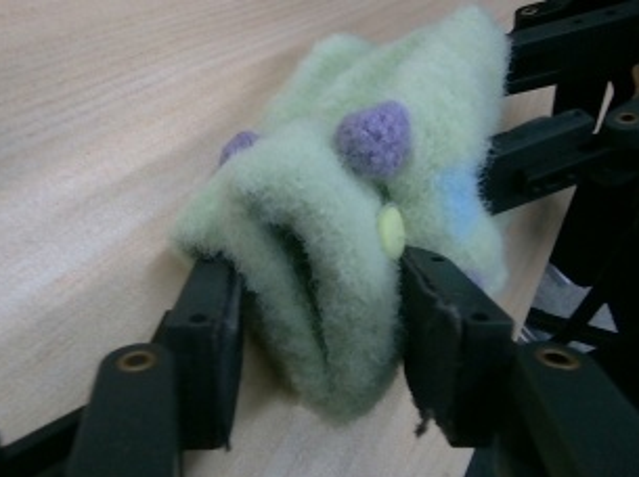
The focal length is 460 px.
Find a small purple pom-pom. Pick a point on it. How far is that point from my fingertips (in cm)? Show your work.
Where the fingertips would meet: pixel (323, 281), depth ≈ 11.4 cm
Small purple pom-pom: pixel (371, 141), depth ≈ 9.4 cm
Ahead = object depth − fingertip depth = 9.4 − 11.4 = -2.0 cm
Right of the fingertips ≈ 0.8 cm
Down from the fingertips ≈ -3.0 cm
Distance = √(ahead² + right² + down²) = √((-2.0)² + 0.8² + (-3.0)²) = 3.7 cm
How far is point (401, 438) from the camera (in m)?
0.123
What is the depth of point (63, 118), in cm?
11.0
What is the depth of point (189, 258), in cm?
10.5
